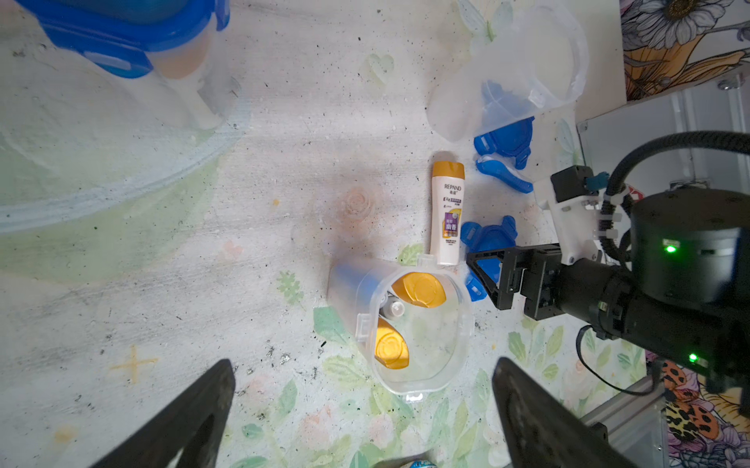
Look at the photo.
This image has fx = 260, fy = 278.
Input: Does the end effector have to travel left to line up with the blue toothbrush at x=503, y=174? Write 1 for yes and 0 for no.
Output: 0
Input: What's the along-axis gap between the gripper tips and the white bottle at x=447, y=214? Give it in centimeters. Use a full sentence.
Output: Only counting the approach direction, the white bottle at x=447, y=214 is forward of the fingertip plane by 22.6 cm.
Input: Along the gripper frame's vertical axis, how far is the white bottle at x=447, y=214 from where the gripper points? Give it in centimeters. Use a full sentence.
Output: The gripper's vertical error to the white bottle at x=447, y=214, expressed in its own frame, is 4.3 cm down.
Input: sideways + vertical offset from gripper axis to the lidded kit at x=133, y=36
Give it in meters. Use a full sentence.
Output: In the gripper's frame, pointing the fingers straight at the lidded kit at x=133, y=36 calls for a shift of 0.099 m left and 0.105 m up.
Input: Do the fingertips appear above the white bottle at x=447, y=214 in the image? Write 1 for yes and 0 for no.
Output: 0.
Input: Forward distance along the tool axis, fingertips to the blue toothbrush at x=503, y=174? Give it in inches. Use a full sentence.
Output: In the gripper's forward direction, the gap from the tips to the blue toothbrush at x=503, y=174 measures 11.7 in.
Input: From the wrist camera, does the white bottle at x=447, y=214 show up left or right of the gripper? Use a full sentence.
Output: To center on the white bottle at x=447, y=214, the arm must translate right.
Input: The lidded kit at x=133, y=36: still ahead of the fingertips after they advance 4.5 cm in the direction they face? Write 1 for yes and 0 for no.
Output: 1
